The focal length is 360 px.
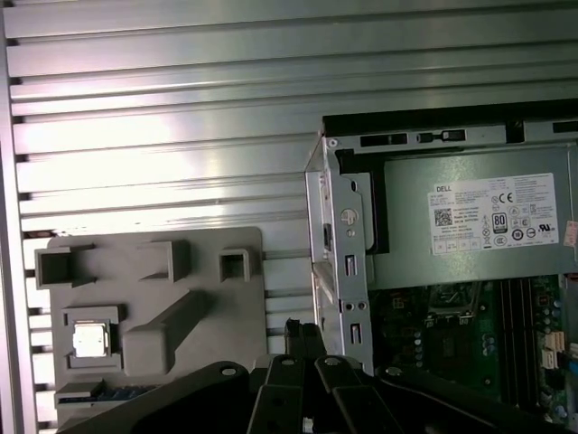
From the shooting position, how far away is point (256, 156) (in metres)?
0.369

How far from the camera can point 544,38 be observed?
0.367m

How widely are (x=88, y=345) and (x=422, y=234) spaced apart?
32.9cm

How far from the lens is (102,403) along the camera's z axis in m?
0.342

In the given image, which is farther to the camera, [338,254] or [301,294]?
[301,294]

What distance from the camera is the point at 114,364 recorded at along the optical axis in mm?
353

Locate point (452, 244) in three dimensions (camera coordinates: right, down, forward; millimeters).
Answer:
(99, 12, 213)

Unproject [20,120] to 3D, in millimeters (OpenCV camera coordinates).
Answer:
(-278, -108, 369)

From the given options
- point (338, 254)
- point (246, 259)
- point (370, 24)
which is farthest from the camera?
point (370, 24)

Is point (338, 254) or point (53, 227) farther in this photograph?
point (53, 227)

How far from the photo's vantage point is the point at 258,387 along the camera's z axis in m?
0.107

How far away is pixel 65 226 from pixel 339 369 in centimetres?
35.9

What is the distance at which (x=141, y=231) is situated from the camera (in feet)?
1.214

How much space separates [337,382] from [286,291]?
0.882 feet

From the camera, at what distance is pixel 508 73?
368 millimetres

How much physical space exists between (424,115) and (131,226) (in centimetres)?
30.0

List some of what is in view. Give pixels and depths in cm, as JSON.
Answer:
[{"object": "counter", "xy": [163, 136], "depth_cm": 36.8}, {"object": "motherboard", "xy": [452, 363], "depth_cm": 35.5}, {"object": "grey tray", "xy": [209, 272], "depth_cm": 36.4}, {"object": "cpu", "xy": [91, 340], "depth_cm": 35.0}, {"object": "power supply", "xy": [470, 227], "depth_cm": 21.3}]

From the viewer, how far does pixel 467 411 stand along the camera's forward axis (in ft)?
0.278
